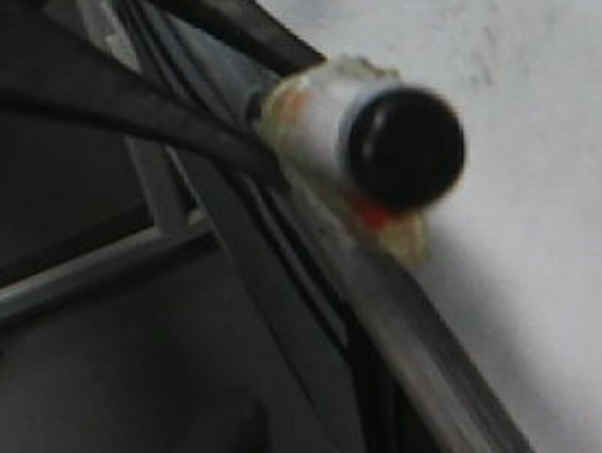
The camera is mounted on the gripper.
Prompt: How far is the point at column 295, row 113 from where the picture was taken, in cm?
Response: 18.4

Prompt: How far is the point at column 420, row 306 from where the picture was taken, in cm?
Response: 28.5

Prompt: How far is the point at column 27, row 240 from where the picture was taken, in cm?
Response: 134.5

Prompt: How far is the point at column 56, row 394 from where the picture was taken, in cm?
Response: 139.3

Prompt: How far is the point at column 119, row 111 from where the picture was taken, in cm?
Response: 20.4

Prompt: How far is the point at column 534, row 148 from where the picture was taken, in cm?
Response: 26.2

